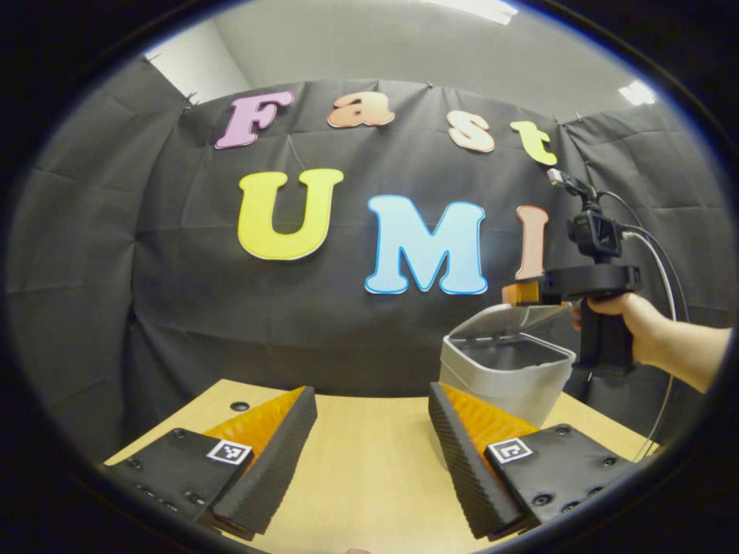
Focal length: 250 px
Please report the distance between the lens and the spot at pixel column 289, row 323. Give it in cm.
Roughly 71.3 cm.
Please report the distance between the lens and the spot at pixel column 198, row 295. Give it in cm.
Roughly 67.5 cm.
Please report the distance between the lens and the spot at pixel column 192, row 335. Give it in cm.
Roughly 67.5 cm.
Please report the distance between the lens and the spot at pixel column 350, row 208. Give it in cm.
Roughly 72.7 cm.
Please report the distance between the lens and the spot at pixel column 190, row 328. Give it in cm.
Roughly 67.4 cm.
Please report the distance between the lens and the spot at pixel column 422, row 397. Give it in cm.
Roughly 70.5 cm.
